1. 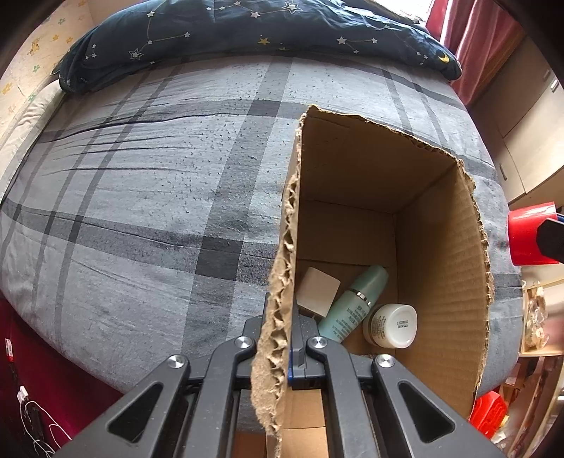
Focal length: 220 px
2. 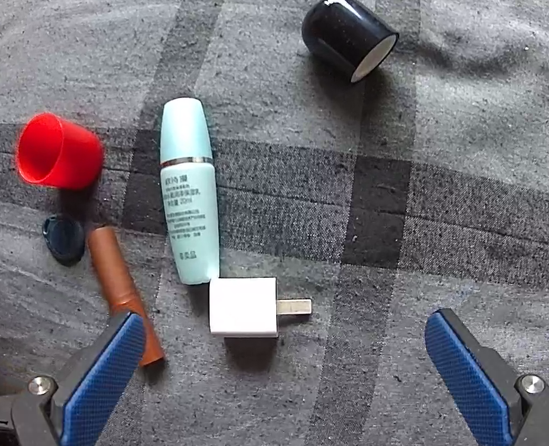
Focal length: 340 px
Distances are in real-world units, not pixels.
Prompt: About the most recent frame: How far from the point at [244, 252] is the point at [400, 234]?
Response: Roughly 10.3 centimeters.

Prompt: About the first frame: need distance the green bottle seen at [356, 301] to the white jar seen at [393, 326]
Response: Roughly 4.1 centimeters.

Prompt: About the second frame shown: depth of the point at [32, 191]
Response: Roughly 25.2 centimeters.

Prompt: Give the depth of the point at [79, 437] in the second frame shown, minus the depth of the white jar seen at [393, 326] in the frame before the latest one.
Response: -9.6 centimeters.

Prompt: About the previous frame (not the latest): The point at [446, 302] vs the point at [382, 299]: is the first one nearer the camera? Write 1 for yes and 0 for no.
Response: 1

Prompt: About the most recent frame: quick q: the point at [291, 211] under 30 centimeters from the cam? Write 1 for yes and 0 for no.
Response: 1

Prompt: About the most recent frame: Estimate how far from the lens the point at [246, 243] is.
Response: Roughly 22.4 centimeters.

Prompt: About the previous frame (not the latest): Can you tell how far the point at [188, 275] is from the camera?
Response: Roughly 20.5 centimeters.

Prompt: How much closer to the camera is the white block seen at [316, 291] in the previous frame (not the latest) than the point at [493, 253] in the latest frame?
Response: 2.7 centimeters.

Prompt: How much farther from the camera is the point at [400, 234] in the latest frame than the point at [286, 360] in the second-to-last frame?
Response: 14.0 centimeters.

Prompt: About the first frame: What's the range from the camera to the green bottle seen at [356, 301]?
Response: Roughly 17.5 centimeters.

